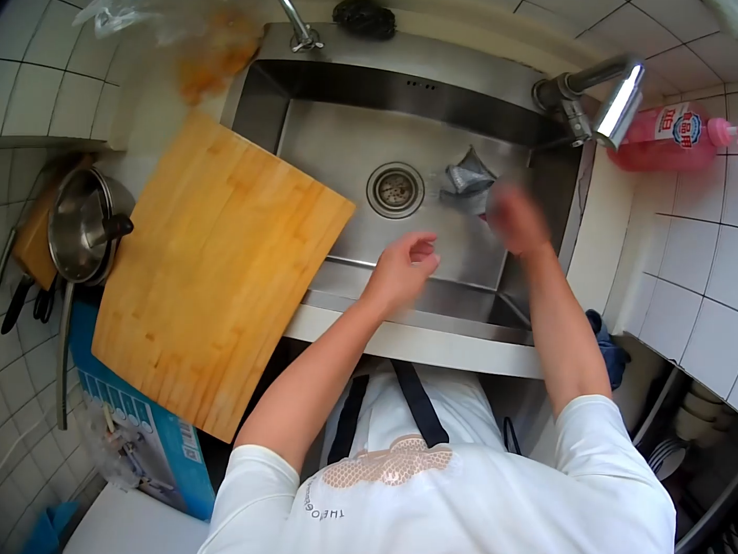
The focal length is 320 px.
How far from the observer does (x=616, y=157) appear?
0.386 metres

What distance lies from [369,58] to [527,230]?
344 mm

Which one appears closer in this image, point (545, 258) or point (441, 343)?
point (545, 258)

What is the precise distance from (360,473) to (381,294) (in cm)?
19.5

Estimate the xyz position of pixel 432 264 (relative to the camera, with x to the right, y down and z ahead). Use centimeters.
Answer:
(7.9, -1.6, 40.1)

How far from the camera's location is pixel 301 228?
45.0 centimetres

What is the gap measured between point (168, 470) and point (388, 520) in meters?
0.688

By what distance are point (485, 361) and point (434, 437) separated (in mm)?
173

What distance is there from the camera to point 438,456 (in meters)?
0.277

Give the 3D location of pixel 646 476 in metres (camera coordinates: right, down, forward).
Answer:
(0.225, 0.168, 0.153)

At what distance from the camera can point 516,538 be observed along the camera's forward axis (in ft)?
0.527

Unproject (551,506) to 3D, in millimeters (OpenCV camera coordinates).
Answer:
(137, 182, 175)

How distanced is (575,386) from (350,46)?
56.8cm

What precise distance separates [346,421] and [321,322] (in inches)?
6.38

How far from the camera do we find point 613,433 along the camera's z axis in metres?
0.218

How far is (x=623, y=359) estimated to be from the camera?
1.483ft

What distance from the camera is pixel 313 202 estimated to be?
44.7cm

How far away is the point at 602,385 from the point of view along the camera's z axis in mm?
306

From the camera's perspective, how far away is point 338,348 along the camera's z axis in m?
0.342
